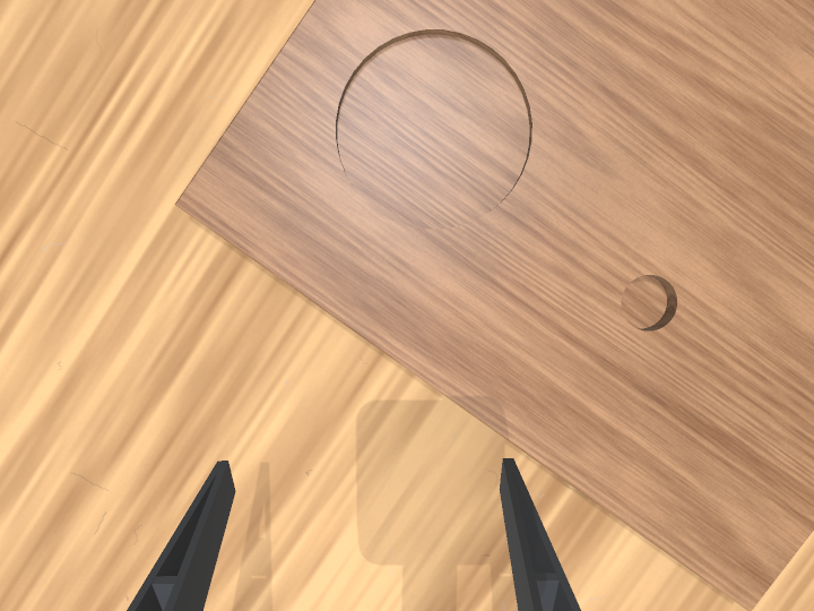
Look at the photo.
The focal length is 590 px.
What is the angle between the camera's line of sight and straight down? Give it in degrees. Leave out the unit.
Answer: 4
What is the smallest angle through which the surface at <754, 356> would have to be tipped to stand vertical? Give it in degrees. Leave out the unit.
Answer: 90
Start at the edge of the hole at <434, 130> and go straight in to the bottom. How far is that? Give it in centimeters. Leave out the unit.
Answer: 0.3
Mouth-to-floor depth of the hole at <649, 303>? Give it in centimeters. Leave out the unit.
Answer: 0.6
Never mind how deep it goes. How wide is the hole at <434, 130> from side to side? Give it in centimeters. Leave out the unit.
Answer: 5.2
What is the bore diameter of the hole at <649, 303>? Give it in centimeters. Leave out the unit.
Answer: 1.5
